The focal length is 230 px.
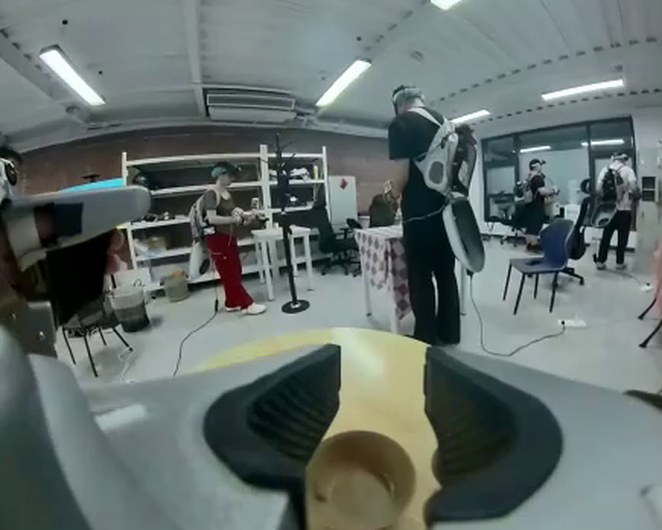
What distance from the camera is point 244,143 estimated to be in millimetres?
3448

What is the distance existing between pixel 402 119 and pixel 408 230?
644mm

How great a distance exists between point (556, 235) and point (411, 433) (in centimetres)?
210.2

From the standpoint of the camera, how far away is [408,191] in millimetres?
1177

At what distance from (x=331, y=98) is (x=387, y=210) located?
5.851 feet

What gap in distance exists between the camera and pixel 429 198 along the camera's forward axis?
1.125 metres

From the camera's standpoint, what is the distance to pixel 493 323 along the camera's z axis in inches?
60.14

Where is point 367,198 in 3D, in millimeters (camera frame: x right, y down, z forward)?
(761, -1423, 4715)

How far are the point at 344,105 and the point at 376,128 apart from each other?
0.916 m

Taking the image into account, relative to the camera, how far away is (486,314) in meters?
1.679

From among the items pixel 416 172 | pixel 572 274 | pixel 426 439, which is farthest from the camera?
pixel 572 274

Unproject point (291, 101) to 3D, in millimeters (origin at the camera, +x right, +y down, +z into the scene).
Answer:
(-699, -2415, 2955)

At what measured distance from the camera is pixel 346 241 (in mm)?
3475

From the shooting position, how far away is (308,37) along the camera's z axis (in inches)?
68.66

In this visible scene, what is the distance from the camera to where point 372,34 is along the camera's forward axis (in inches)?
65.42

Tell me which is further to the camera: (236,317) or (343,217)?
(343,217)

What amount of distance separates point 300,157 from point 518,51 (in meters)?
3.569

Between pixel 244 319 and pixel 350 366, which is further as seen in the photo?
pixel 244 319

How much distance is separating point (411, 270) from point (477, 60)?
118.28 inches

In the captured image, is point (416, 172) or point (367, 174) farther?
point (367, 174)

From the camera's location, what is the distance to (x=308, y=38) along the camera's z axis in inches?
69.68

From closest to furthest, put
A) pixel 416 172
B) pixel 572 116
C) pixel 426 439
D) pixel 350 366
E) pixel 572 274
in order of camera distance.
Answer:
pixel 426 439 → pixel 350 366 → pixel 416 172 → pixel 572 274 → pixel 572 116

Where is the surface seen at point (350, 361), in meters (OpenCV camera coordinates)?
(0.035, 0.195, 0.451)
